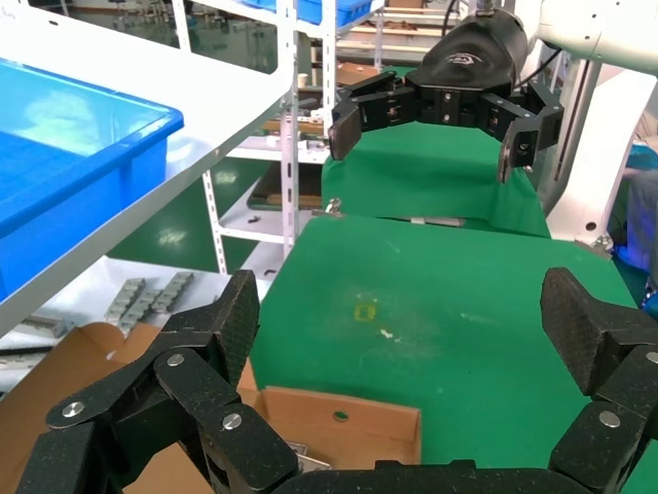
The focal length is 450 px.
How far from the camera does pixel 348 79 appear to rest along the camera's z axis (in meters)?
1.848

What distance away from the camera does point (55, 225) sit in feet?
1.018

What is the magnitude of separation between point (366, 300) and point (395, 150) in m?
0.722

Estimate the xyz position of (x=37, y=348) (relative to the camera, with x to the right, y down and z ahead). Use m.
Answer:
(-0.455, 0.159, 0.738)

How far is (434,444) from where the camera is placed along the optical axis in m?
0.497

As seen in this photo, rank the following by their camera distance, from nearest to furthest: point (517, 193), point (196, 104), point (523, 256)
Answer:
point (196, 104) < point (523, 256) < point (517, 193)

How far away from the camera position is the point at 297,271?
0.778m

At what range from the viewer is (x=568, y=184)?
178.6 centimetres

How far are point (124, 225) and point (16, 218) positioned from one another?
0.112 m

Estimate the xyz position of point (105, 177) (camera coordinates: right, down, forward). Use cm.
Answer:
(-16.5, -5.1, 34.6)

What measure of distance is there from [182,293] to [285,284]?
29.6cm

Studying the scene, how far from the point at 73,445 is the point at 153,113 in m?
0.385

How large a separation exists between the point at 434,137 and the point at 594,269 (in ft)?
2.480

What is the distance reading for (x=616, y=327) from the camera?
113 mm

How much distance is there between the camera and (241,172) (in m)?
2.980

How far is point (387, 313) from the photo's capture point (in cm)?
68.3

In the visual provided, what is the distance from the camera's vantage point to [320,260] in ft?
2.624

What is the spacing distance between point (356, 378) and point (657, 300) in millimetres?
1925

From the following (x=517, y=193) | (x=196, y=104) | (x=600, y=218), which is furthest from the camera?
(x=600, y=218)

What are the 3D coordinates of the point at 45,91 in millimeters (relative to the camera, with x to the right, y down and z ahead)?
(-262, -145, 439)

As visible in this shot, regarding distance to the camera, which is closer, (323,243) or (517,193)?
(323,243)

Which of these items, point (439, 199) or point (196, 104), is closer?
point (196, 104)

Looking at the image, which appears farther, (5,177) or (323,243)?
(323,243)
